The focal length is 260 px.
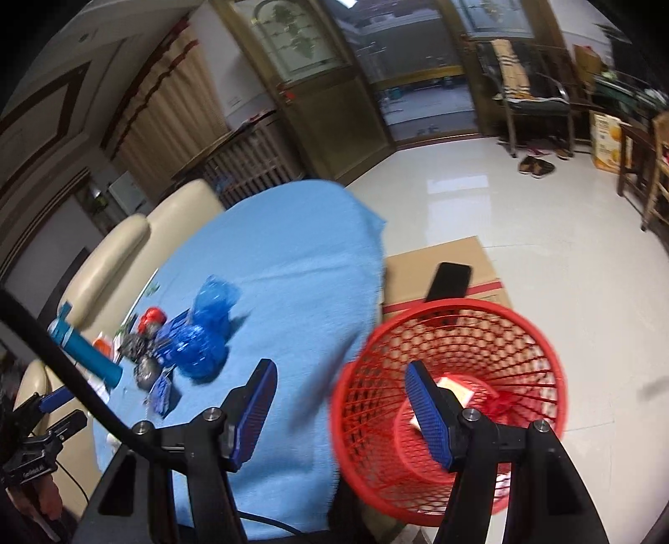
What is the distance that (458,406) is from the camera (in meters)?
0.08

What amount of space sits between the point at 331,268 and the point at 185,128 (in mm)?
3632

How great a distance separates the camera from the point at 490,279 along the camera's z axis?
0.43 m

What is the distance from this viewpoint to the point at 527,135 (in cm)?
153.1

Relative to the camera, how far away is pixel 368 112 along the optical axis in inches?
76.46

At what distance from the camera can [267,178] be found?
87.24 inches

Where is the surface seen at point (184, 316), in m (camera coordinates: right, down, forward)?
(-0.253, 0.036, 0.369)

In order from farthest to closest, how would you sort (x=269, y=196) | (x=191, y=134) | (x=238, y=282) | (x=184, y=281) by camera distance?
(x=191, y=134), (x=269, y=196), (x=184, y=281), (x=238, y=282)

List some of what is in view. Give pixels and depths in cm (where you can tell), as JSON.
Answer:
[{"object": "pale carton", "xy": [458, 387]}, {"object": "blue tablecloth", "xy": [293, 251], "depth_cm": 42.4}, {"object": "red mesh basket", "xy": [494, 318]}]

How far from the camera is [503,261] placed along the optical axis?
971mm

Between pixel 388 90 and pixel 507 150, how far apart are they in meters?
1.36

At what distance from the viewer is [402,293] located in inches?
19.86

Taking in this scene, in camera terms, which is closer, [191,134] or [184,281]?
[184,281]

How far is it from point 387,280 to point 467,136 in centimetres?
243.6

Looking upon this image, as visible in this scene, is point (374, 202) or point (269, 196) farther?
point (374, 202)

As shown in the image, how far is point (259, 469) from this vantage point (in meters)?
0.21

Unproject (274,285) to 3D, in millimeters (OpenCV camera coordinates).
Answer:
(-95, -13, 382)

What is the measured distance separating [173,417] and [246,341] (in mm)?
170
